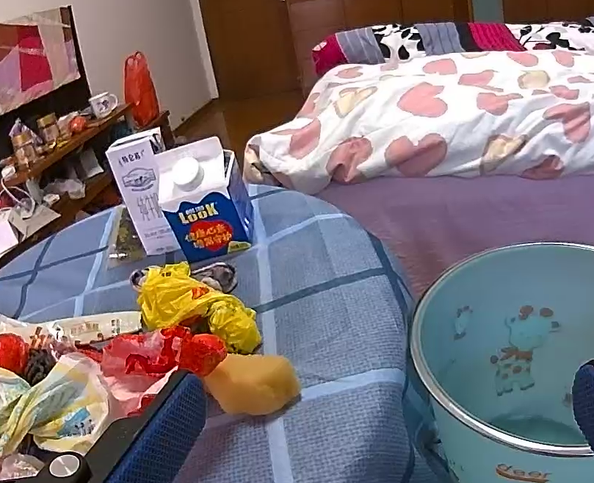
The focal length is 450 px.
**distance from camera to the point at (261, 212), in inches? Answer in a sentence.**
Measured from the camera, the point at (261, 212) is 19.9 in away.

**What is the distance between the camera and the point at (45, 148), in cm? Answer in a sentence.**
The distance from the camera to the point at (45, 148) is 149.5 cm.

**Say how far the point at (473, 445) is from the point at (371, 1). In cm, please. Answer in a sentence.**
The distance separating the point at (473, 445) and the point at (371, 1) is roughly 334.9 cm.

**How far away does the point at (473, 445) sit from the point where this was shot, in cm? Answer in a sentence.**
Relative to the camera, the point at (473, 445) sits at a depth of 23.9 cm.

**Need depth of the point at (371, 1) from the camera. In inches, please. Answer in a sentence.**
Measured from the camera, the point at (371, 1) is 117.3 in away.

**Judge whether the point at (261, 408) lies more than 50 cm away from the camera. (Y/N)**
N

